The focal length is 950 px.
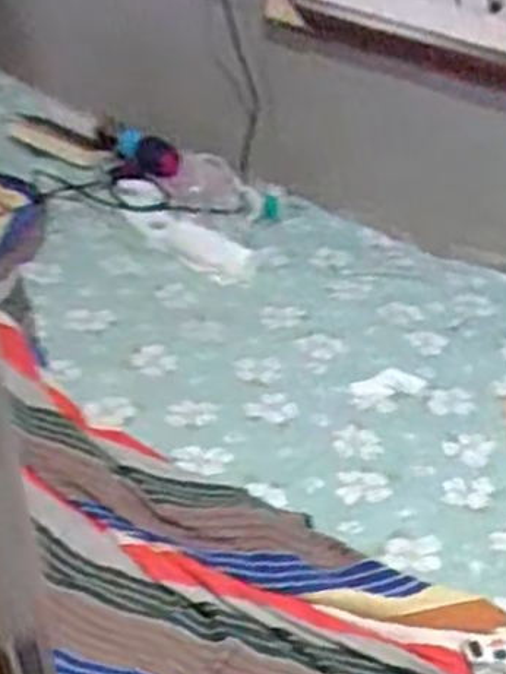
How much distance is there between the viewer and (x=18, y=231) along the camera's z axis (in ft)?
6.868

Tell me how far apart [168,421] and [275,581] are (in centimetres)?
41.3

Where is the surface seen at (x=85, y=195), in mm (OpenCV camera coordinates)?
(-354, -295, 2173)

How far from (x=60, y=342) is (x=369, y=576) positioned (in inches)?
30.83

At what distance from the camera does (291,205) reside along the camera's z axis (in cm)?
214.7

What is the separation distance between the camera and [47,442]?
144.7 cm

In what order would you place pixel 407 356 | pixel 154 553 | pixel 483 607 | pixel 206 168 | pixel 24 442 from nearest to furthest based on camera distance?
pixel 483 607
pixel 154 553
pixel 24 442
pixel 407 356
pixel 206 168

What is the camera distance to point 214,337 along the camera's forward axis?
1737mm

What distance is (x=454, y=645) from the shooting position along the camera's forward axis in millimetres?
1112

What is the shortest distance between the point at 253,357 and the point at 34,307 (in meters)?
0.414

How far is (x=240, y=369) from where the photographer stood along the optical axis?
5.652 feet

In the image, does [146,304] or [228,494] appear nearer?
[228,494]

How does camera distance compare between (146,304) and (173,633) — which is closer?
(173,633)

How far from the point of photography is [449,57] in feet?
6.473

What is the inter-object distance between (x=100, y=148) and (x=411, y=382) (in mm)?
967

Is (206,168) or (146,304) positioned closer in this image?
(146,304)

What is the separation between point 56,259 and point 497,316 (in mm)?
885

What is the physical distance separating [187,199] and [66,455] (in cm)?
85.8

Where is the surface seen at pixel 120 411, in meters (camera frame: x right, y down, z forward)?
(-0.212, 0.124, 1.566)

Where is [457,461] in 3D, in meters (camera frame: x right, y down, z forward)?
(0.322, 0.195, 1.469)

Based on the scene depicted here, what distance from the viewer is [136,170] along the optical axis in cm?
221.0

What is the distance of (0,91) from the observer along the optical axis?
231.4 centimetres

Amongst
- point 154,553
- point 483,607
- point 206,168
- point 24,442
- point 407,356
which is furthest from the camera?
point 206,168
